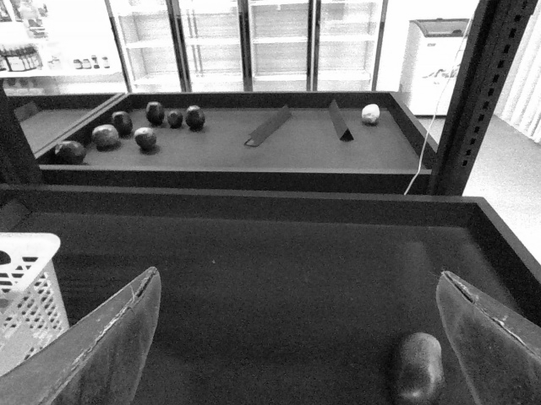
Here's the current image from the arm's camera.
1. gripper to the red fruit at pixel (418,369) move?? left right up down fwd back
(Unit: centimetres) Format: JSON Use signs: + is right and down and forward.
{"right_cm": 19.0, "down_cm": 34.3, "forward_cm": 20.1}
